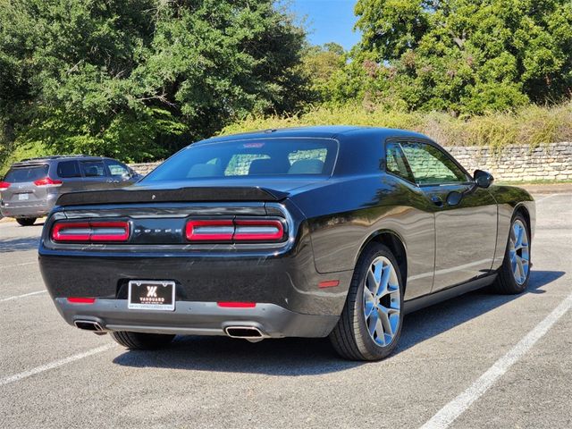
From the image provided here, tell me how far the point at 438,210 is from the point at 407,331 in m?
0.95

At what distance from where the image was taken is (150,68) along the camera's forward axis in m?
36.5

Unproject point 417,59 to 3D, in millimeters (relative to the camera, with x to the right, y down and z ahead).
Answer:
(7525, -8851, 46938)

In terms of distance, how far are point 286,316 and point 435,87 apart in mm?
43544

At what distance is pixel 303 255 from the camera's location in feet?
15.3

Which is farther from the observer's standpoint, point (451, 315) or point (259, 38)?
point (259, 38)

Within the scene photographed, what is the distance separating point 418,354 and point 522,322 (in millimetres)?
1395

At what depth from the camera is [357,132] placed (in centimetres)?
598

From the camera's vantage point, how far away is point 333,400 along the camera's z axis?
4.45 metres

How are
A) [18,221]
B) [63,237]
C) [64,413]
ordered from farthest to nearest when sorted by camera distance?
[18,221] → [63,237] → [64,413]

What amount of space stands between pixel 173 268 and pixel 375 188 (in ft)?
5.12

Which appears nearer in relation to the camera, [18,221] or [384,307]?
[384,307]

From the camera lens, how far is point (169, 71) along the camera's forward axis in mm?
35906

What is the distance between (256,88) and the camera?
39.7 m

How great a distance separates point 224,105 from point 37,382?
34.9 metres

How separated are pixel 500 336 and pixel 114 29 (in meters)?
33.8

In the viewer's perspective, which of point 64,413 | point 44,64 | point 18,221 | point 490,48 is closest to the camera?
point 64,413

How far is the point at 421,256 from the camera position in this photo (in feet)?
19.4

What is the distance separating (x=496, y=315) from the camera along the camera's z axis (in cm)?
683

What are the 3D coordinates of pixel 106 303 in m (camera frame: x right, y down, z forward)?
(-1.09, 0.54, 5.00)

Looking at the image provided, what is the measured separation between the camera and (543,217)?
1675 centimetres

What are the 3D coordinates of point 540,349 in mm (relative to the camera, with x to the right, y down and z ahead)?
(1699, 899, 5496)
